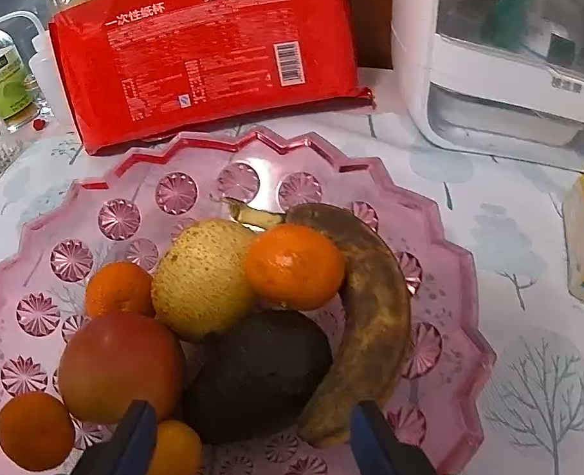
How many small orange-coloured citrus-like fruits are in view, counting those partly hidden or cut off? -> There are four small orange-coloured fruits.
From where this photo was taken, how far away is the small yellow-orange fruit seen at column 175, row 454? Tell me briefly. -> Somewhere near 6.1 in.
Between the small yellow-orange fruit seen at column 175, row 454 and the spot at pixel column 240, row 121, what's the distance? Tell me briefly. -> Approximately 12.6 in.
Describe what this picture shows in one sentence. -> A scalloped pink bowl of assorted fruit sits on a pale tree-patterned surface, with a red package behind it and the dark tips of a gripper at the bottom edge.
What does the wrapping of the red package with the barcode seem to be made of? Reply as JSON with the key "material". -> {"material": "plastic"}
